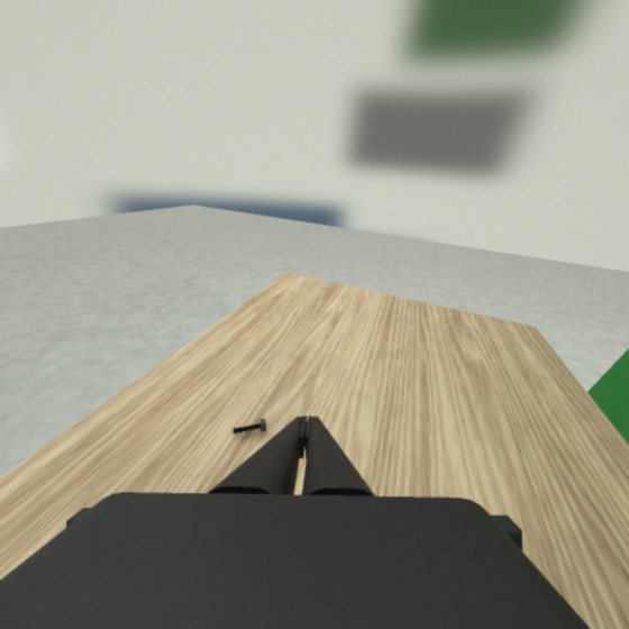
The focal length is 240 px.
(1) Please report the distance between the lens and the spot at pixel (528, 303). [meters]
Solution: 2.196 meters
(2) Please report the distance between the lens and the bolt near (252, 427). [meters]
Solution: 0.228 meters
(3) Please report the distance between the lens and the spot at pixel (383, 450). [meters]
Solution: 0.225 meters
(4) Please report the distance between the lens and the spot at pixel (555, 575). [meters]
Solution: 0.161 meters
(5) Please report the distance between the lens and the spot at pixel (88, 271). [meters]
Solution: 2.076 meters
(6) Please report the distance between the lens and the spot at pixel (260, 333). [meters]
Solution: 0.368 meters
